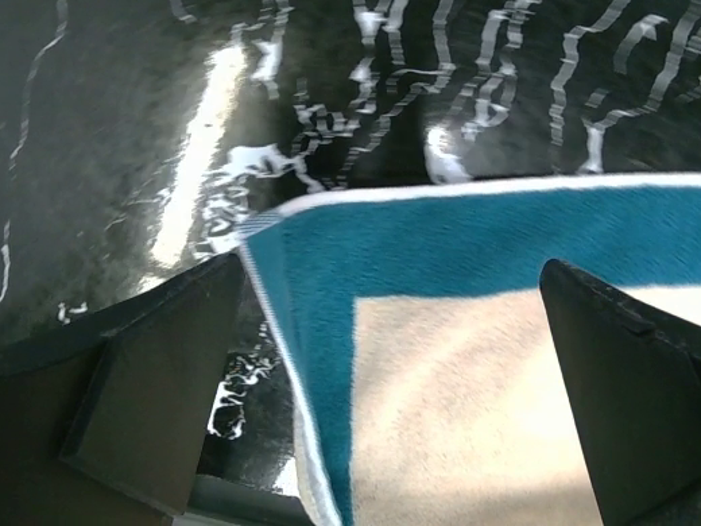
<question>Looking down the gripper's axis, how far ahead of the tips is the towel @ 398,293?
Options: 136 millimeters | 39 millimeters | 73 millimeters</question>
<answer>39 millimeters</answer>
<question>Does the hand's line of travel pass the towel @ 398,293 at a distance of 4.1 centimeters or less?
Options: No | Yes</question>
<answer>No</answer>
